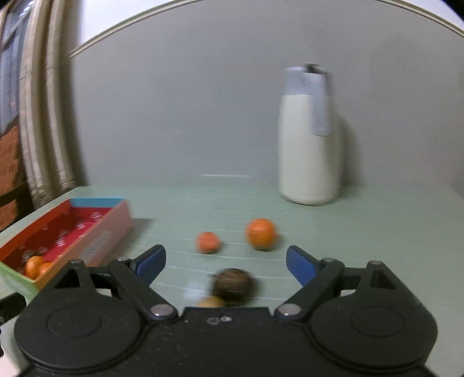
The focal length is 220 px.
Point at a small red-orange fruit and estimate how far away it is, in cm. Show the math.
Pixel: (208, 242)
Endpoints: (195, 243), (221, 243)
Span in pixels = 221 - 195 = 26 px
Actual span ~ 3.7 cm
Depth = focal length * actual span / span in pixels = 220 * 3.7 / 26 = 31.3 cm
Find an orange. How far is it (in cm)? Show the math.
Pixel: (260, 233)
Endpoints: (245, 234), (278, 234)
Span in pixels = 278 - 245 = 33 px
Actual span ~ 4.5 cm
Depth = focal length * actual span / span in pixels = 220 * 4.5 / 33 = 30.0 cm
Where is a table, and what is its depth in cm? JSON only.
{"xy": [377, 232], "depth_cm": 28.8}
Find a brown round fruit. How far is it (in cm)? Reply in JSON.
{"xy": [233, 286], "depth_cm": 20.0}
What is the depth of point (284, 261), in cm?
26.5
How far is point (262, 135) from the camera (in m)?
0.508
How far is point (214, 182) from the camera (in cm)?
58.7
